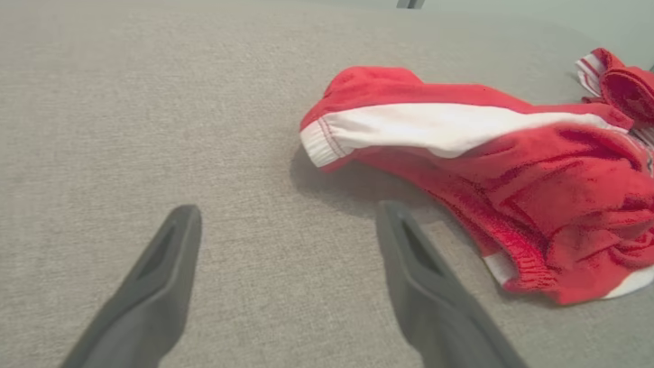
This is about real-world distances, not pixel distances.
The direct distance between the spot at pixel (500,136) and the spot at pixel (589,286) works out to 105 mm.
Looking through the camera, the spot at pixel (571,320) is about 248 mm away.
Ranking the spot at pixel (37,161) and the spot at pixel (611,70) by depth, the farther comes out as the spot at pixel (611,70).
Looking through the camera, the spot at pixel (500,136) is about 225 mm away.
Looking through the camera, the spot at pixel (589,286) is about 254 mm away.
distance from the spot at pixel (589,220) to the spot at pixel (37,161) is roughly 280 mm
